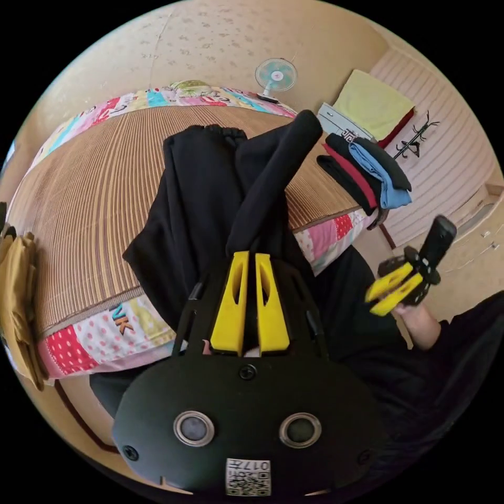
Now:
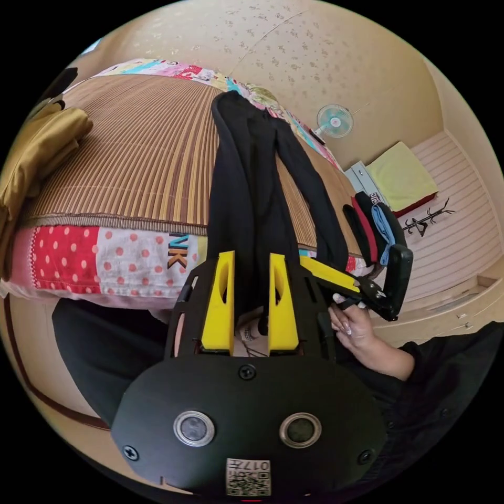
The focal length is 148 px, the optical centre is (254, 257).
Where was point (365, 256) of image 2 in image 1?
[362, 205]
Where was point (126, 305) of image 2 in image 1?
[123, 366]
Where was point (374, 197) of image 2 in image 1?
[347, 135]
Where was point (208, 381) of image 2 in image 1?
on the gripper
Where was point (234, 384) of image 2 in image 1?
on the gripper
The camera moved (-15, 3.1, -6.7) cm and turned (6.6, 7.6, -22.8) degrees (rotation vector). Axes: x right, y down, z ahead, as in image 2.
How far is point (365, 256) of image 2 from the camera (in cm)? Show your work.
Match in image 1: (362, 205)
Lens distortion: too large to triangulate
Depth by eye ≈ 65.4 cm
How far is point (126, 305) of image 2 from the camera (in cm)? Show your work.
Match in image 1: (123, 366)
Lens distortion: too large to triangulate
Depth by eye ≈ 18.2 cm
